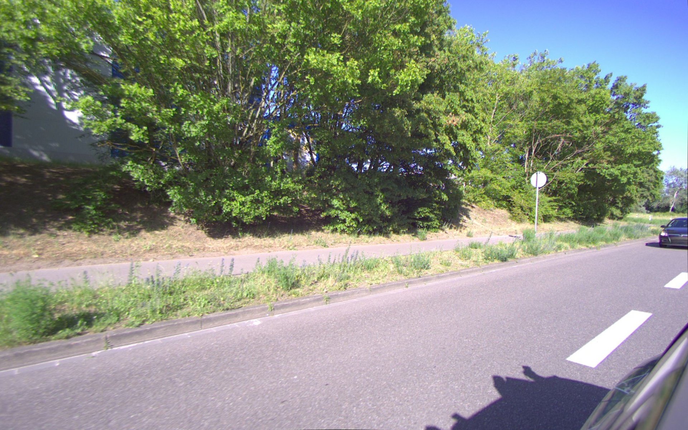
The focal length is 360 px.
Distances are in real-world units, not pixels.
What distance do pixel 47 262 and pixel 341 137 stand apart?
24.3 feet

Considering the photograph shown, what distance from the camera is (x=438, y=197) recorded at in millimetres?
18819

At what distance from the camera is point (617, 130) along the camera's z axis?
24530mm

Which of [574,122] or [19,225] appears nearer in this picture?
[19,225]

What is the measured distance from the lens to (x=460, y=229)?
17.4 metres

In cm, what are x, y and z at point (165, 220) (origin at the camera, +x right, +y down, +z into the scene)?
(-502, 28, 1028)

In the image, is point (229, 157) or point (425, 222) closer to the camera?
point (229, 157)

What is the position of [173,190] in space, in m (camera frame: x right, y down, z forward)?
(-5.23, -0.61, 11.21)

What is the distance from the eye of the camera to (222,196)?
9872mm

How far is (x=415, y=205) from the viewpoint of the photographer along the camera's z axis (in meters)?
15.9

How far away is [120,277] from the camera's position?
5.97 meters

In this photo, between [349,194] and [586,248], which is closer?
[349,194]

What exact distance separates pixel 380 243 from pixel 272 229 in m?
3.70

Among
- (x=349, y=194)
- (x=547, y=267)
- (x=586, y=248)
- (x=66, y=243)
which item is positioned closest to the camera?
(x=66, y=243)

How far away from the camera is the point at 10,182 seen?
949 cm

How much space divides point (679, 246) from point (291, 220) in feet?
58.1

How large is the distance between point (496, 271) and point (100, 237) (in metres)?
9.84

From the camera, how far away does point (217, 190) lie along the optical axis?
11036 millimetres

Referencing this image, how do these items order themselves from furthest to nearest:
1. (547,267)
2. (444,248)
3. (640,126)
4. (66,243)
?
(640,126)
(444,248)
(547,267)
(66,243)

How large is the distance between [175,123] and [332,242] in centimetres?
562

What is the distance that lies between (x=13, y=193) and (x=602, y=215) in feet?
137

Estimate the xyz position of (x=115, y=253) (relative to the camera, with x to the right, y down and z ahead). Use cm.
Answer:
(-492, 91, 780)

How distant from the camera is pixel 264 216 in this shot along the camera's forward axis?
494 inches
